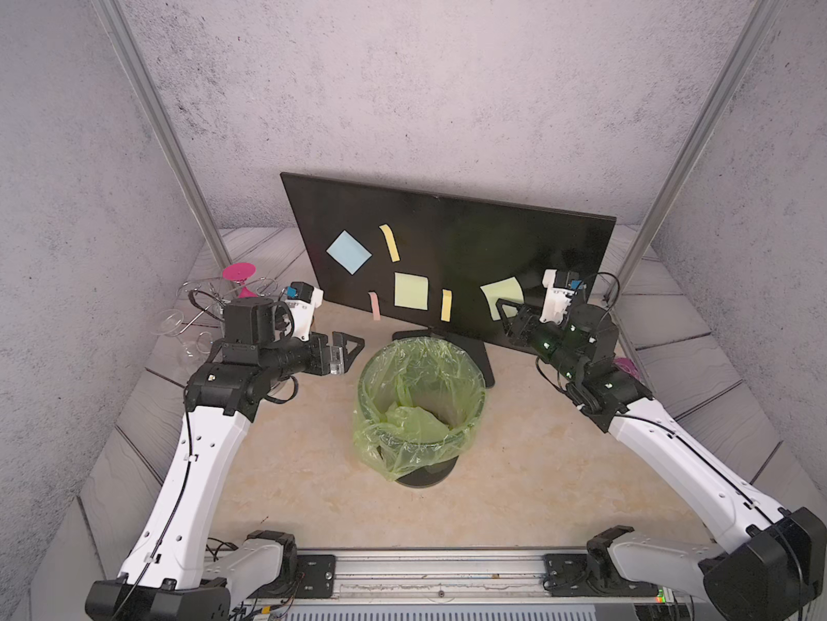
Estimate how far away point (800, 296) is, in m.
0.670
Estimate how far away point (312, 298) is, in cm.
63.0
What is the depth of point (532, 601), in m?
0.724
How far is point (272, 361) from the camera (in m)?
0.563
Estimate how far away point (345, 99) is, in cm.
83.8
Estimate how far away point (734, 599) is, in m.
0.416
